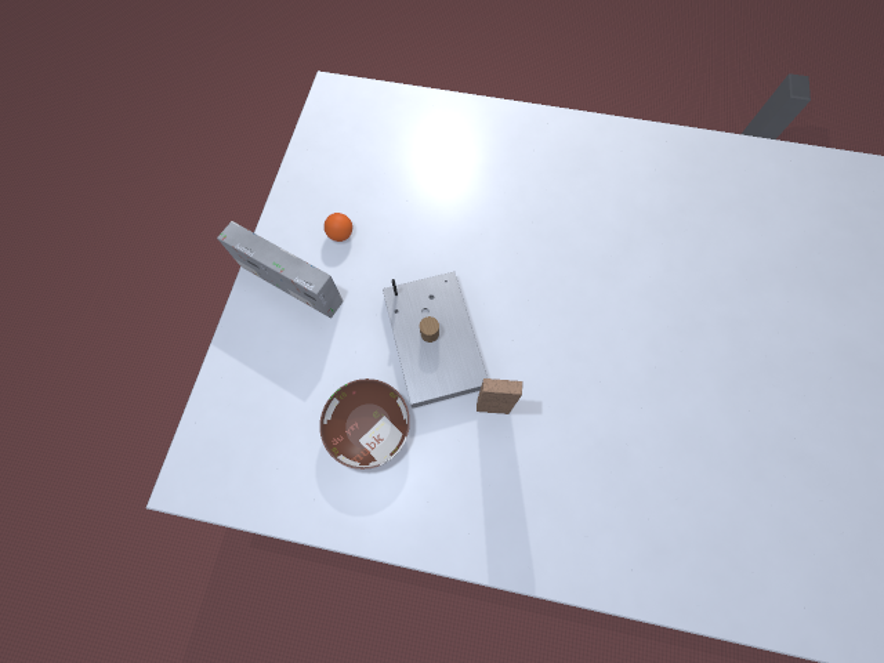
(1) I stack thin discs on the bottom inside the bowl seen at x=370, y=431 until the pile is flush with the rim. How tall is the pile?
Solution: Approximately 0.03 metres.
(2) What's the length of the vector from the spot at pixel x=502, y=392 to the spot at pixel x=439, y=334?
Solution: Approximately 0.15 metres.
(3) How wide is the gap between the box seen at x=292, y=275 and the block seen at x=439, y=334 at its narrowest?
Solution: Approximately 0.06 metres.
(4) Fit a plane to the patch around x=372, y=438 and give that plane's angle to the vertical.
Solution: Approximately 90°.
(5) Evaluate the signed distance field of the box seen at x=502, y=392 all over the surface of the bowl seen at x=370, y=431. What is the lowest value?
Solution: Approximately 0.08 metres.
